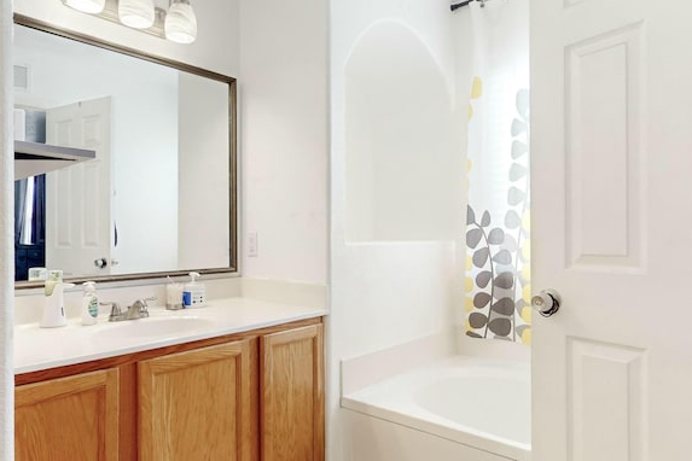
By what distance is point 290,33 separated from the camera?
2.21m

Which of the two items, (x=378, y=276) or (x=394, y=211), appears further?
(x=394, y=211)

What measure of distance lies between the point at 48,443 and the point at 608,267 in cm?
153

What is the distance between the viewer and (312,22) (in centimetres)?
212

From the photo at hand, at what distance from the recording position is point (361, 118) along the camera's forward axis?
2984 mm

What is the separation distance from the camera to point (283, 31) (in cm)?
223

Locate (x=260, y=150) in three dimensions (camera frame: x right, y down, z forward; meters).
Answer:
(-0.41, -0.39, 2.35)

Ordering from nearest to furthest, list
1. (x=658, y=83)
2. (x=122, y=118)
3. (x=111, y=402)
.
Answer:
1. (x=658, y=83)
2. (x=111, y=402)
3. (x=122, y=118)

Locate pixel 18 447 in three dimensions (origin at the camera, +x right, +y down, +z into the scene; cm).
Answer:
(-82, 54, 121)

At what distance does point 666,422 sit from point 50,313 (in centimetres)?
189

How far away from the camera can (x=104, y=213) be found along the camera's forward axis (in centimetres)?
197

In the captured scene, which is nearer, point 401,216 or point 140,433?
point 140,433

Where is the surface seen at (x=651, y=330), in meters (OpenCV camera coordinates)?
(0.74, 0.24, 1.16)

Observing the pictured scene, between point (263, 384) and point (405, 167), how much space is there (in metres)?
1.65

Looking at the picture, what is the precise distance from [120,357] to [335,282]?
925mm

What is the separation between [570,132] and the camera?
1.33 metres

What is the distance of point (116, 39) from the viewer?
1988mm

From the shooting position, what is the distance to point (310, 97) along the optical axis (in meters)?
2.14

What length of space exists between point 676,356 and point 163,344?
55.4 inches

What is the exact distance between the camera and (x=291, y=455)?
191cm

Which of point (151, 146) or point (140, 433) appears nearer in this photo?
point (140, 433)

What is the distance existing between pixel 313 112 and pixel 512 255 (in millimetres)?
1273

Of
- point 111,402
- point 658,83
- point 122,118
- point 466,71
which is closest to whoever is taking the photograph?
point 658,83
